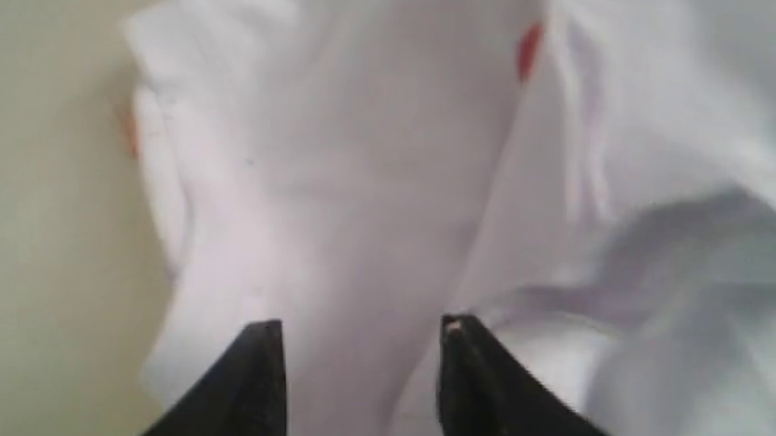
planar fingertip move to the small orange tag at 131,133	Left 0.08 m, up 0.01 m.
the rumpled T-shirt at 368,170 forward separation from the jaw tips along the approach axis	0.09 m.
